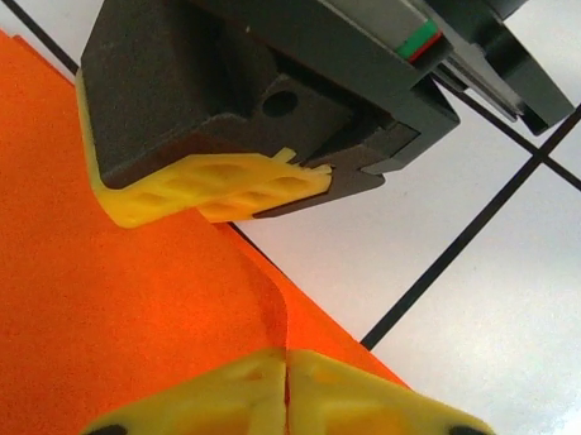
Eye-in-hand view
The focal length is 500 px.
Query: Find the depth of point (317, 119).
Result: 0.084 metres.
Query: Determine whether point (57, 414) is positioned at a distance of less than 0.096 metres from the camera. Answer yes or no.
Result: No.
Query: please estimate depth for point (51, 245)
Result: 0.160 metres.
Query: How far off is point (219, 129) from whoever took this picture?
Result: 0.078 metres.
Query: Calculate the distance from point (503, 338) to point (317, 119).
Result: 0.109 metres.
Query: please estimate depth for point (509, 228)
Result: 0.171 metres.
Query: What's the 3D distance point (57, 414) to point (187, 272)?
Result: 0.054 metres.
